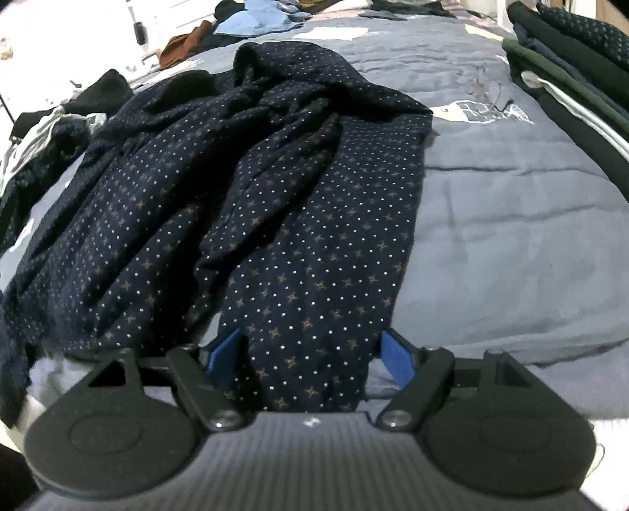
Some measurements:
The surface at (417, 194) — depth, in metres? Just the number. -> 0.192
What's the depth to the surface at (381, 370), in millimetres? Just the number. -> 131
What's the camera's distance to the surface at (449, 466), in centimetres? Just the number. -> 3.9
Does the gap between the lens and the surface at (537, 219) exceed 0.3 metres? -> No
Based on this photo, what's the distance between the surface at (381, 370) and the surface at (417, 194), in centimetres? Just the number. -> 12.4
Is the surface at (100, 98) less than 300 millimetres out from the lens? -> No
